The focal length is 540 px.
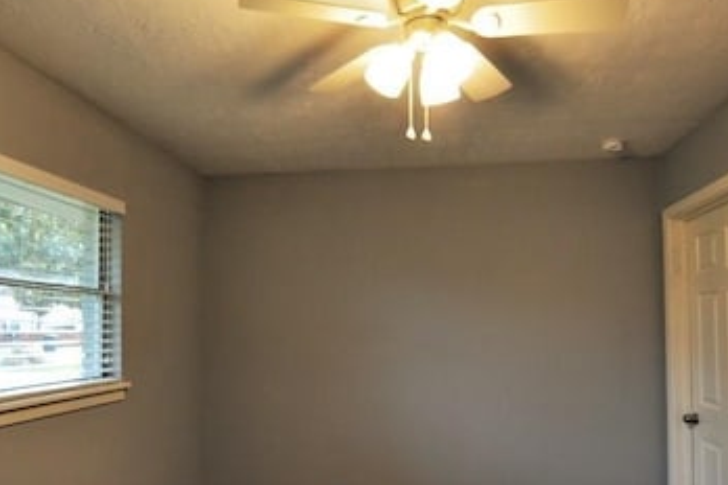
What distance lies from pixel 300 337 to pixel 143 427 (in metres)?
1.08

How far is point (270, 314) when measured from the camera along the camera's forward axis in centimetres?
339

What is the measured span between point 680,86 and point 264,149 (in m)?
1.98

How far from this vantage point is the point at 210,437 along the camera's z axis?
3295 mm

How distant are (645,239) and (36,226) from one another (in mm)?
3098

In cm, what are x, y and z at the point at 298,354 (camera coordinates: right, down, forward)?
(-42, 72, 333)

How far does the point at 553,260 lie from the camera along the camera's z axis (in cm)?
326

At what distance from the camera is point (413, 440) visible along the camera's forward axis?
3.17 meters

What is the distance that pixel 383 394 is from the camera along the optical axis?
3.23 m

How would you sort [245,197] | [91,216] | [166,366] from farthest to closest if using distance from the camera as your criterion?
[245,197] > [166,366] > [91,216]

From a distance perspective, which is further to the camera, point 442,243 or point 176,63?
point 442,243

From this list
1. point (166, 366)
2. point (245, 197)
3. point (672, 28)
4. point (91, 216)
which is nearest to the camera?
point (672, 28)

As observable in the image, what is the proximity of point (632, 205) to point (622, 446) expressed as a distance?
1391 mm

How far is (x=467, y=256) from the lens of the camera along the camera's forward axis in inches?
131

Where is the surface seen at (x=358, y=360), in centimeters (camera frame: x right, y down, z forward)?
(-4, 75, 329)

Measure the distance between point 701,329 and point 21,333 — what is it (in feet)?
10.3

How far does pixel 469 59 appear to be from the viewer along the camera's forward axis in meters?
1.62

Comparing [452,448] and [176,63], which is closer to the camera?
[176,63]

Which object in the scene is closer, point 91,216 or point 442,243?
point 91,216

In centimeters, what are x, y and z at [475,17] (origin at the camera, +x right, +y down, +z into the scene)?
(27, -54, 145)

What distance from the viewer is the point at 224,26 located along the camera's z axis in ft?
6.09

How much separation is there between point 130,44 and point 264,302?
180cm

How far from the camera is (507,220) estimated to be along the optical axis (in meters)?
3.33
